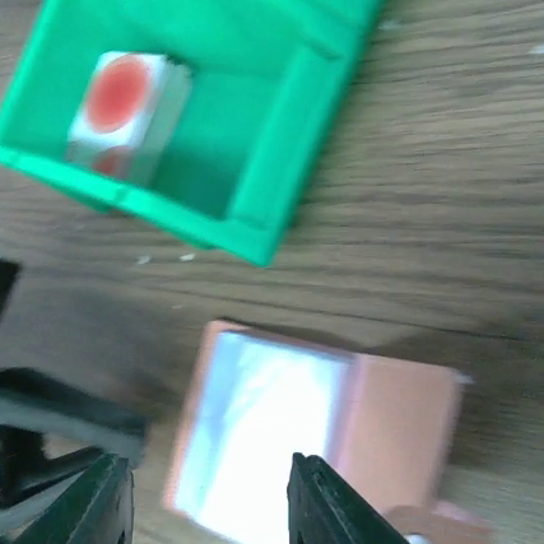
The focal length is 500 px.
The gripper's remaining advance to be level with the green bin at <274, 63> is 23.2 cm.
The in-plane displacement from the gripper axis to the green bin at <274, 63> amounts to 3.5 cm right and 7.7 cm up.
